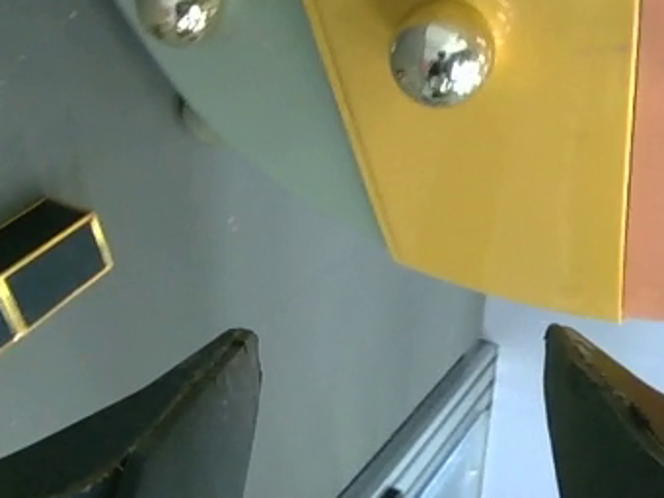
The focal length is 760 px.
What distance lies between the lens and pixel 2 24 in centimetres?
22.5

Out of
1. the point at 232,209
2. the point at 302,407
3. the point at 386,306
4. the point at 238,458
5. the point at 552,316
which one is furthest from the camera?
the point at 552,316

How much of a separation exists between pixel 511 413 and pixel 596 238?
0.613 m

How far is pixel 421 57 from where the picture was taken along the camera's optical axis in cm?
16.2

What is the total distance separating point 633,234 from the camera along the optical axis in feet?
0.641

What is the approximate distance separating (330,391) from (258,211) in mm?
157

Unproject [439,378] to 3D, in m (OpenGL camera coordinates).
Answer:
(0.090, -0.108, -0.632)

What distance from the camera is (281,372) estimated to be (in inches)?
16.14

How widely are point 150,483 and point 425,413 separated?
568mm

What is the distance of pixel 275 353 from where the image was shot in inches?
15.77

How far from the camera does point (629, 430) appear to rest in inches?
3.52

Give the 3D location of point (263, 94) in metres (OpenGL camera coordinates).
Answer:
(-0.020, 0.046, -0.228)

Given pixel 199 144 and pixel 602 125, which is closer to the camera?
pixel 602 125

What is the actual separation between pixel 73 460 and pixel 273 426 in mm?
341

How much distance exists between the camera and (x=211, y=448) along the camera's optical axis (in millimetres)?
114

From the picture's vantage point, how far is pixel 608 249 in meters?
0.205

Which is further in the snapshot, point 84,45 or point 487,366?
point 487,366

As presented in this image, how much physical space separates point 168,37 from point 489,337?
0.602m

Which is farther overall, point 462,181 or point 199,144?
point 199,144

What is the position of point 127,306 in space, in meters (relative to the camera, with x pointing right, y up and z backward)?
(-0.078, -0.022, -0.299)

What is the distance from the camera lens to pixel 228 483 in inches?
4.90

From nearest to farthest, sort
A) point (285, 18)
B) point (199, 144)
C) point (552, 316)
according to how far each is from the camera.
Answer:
point (285, 18), point (199, 144), point (552, 316)

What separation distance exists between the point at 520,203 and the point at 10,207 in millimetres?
156
